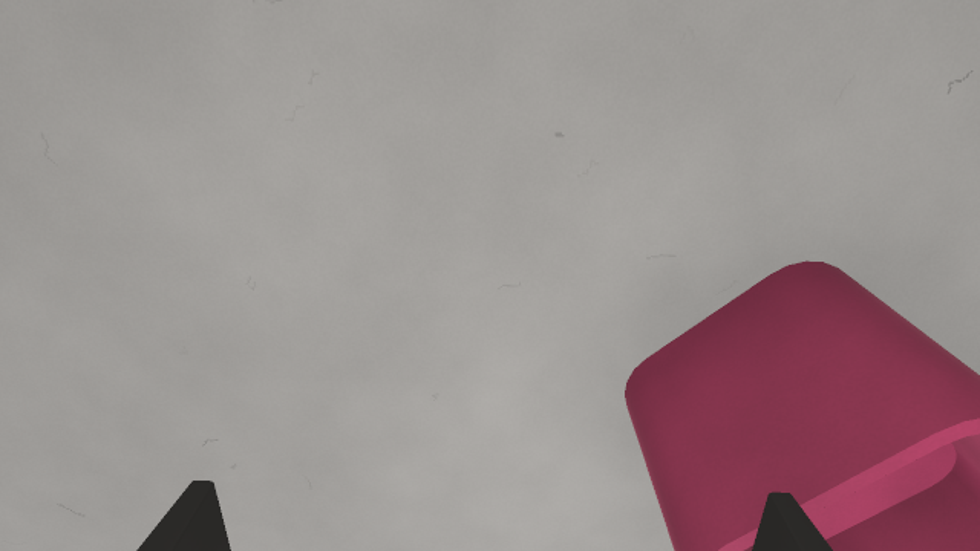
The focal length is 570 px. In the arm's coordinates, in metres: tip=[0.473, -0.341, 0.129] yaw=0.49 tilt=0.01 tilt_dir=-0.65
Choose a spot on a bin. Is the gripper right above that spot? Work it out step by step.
Bin: at (810, 421)
Spot straight below the gripper: (491, 337)
Offset right in the image ~ 0.069 m
Offset up in the image ~ 0.012 m (as if seen from straight overhead; perspective puts the point's pixel below the landing spot)
Image right, in the arm's axes = (cos(yaw), sin(yaw)) = (cos(0.49), sin(0.49)) = (0.882, 0.471)
Image up, in the arm's axes = (-sin(yaw), cos(yaw)) = (-0.471, 0.882)
Move = offset right * image right + offset up * image up = 0.069 * (0.882, 0.471) + 0.012 * (-0.471, 0.882) = (0.055, 0.043) m
Goal = tip + move = (0.473, -0.341) + (0.055, 0.043) = (0.528, -0.298) m
Distance to move = sqrt(0.055**2 + 0.043**2) = 0.070 m
Lined up (within 0.02 m)? 0.070 >= 0.02, so no
